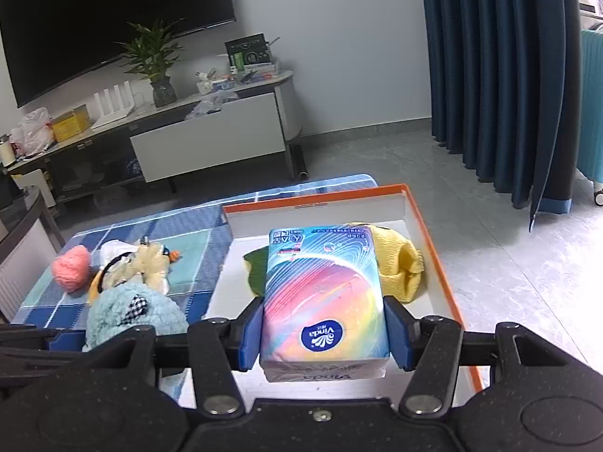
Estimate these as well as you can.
Query: checking depth order, the blue checked cloth at x=197, y=232 or the yellow cloth at x=398, y=259 nearer the camera?
Result: the yellow cloth
Query: To pick up the rainbow tissue pack at x=323, y=316, how wide is it across?
Result: around 4.4 cm
Query: So how far away from us is the rainbow tissue pack at x=323, y=316 in this picture?
Result: around 12.3 cm
Query: Depth to the light blue pompom at x=127, y=305, please.
Result: around 15.4 cm
